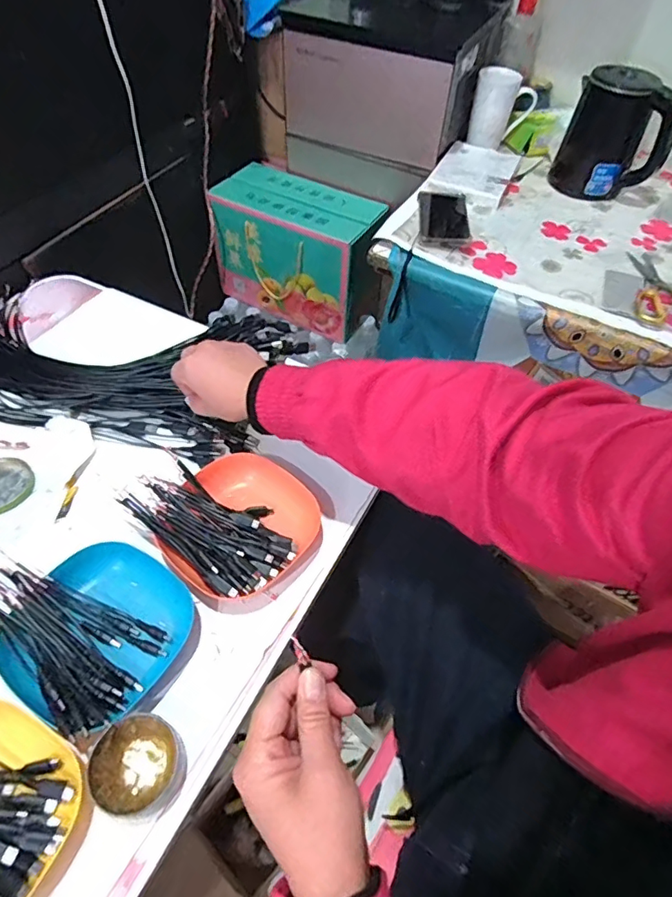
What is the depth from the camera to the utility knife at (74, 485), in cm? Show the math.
Edge pixels: (93, 451), (61, 519)
True size parallel to the image plane: about 7.9 cm
Size in the image = sqrt((93 - 61)^2 + (519 - 451)^2) = 75 px
Focal length: about 510 px
Distance = focal length * true size / size in the image = 510 * 7.9 / 75 = 53.7 cm
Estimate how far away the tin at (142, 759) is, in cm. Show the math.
Edge pixels: (137, 712), (136, 818)
True size parallel to the image plane: about 7.8 cm
Size in the image = sqrt((137 - 136)^2 + (818 - 712)^2) = 106 px
Distance = focal length * true size / size in the image = 510 * 7.8 / 106 = 37.5 cm
